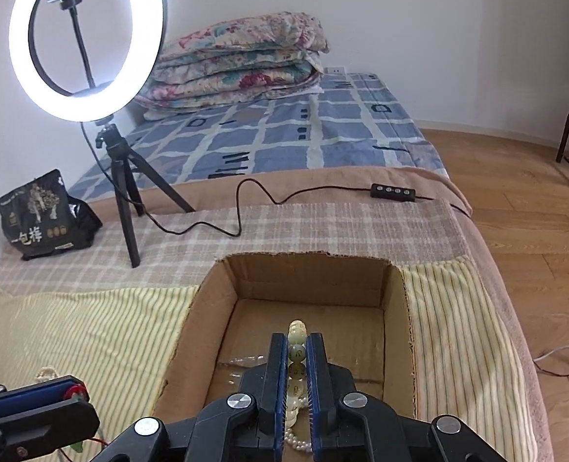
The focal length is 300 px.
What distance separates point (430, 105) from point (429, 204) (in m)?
1.294

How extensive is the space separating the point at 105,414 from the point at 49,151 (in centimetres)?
80.3

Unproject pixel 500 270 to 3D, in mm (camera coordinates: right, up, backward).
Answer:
(604, -94, -683)

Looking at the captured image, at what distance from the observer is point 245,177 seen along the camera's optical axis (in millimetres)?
531

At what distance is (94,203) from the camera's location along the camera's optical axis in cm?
57.8

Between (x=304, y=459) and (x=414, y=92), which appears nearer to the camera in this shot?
(x=304, y=459)

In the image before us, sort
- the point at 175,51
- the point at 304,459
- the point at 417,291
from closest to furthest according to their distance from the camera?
the point at 304,459 < the point at 417,291 < the point at 175,51

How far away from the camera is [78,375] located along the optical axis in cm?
26.3

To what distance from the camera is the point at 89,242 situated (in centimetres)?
45.8

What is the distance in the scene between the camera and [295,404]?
20.9 centimetres

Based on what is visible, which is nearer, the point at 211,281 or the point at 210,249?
the point at 211,281

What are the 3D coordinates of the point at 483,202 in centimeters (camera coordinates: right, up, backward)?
(71.9, 12.5, -92.3)

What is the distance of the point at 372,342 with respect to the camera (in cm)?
25.0

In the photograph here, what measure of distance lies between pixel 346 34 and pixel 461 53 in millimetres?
593

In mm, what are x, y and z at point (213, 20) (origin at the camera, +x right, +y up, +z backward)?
(-362, 1066, -1215)

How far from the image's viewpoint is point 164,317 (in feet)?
1.031

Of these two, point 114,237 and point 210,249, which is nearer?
point 210,249

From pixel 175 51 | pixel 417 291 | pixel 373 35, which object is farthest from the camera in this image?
pixel 373 35

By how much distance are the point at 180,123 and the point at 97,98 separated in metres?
0.697

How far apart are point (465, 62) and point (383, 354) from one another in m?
1.596

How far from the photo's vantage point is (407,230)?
371mm

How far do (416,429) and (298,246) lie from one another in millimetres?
318

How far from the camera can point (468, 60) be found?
1158 millimetres
